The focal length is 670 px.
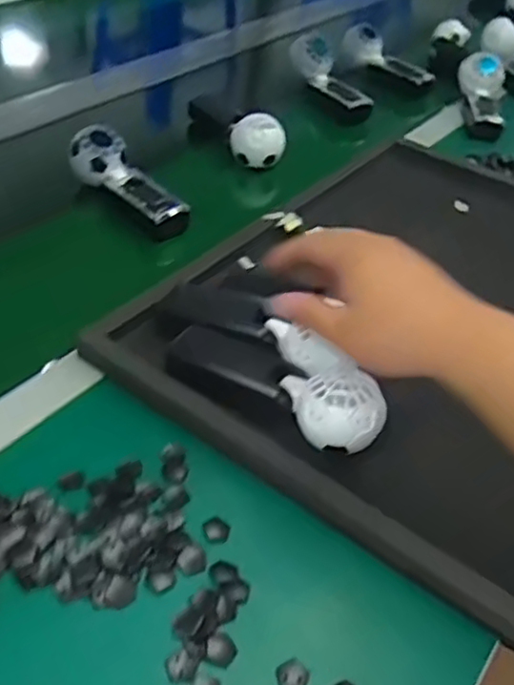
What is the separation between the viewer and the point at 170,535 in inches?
17.35

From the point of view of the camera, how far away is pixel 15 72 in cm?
179.4

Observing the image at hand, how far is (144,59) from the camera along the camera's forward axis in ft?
5.90

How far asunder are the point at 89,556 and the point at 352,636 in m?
0.17

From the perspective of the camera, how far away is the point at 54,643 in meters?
0.38

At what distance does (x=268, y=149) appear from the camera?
0.82 m

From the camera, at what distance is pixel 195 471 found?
19.07 inches

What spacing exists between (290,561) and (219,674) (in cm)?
8.9

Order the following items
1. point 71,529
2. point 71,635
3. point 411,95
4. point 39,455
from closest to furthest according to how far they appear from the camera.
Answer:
point 71,635
point 71,529
point 39,455
point 411,95

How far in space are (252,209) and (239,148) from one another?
0.250ft

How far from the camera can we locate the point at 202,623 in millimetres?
397

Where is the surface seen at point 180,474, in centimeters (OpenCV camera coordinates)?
(-5.5, 9.6, 48.0)

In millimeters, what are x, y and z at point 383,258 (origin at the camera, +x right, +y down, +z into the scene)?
(78, -51, 416)

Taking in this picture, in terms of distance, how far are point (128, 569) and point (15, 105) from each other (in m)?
1.73

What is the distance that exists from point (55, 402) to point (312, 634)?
0.26m

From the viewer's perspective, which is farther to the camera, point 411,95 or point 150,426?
point 411,95

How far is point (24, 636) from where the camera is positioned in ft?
1.26

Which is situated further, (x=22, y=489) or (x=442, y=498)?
(x=442, y=498)

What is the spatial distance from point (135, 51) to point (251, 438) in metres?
1.70

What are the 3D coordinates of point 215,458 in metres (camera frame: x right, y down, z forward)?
(-0.031, 0.087, 0.495)

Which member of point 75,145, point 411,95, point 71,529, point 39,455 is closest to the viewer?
point 71,529

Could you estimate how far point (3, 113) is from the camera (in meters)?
1.84
